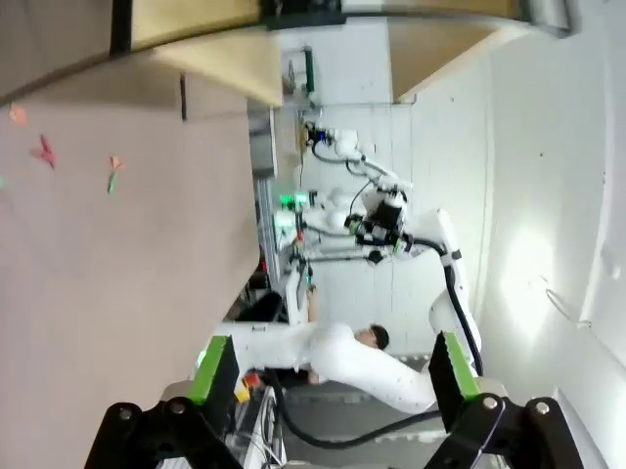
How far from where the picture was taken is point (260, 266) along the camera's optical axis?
86.39 inches

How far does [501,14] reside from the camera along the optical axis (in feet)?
0.394

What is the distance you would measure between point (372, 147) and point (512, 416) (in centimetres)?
341.9

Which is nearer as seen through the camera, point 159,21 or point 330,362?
point 159,21

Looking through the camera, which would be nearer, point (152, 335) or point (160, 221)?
point (152, 335)

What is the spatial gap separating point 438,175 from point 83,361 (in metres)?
3.463

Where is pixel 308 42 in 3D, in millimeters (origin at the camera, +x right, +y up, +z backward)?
(-41, 1842, -2958)

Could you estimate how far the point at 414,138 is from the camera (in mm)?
3249

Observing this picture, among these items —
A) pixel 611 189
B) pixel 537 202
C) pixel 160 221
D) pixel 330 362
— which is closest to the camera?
pixel 160 221

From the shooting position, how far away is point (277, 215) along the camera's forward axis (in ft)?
6.577

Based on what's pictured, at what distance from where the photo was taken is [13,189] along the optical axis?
0.660 feet

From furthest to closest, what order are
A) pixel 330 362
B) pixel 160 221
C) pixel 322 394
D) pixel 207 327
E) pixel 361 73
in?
1. pixel 322 394
2. pixel 361 73
3. pixel 330 362
4. pixel 207 327
5. pixel 160 221

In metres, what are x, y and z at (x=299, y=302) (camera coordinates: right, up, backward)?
(-0.094, -0.446, -2.492)

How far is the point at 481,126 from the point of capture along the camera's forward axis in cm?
310.4

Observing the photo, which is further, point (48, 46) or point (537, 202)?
point (537, 202)

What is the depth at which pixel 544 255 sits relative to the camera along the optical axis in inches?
93.34

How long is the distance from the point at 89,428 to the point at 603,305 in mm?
2435

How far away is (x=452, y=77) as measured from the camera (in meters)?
3.010

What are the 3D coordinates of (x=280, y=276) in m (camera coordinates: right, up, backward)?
(-0.201, -0.223, -2.163)

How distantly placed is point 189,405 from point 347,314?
387.0 cm

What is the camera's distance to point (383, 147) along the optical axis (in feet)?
10.880

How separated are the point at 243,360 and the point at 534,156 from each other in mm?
2731

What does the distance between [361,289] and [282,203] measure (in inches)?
73.65
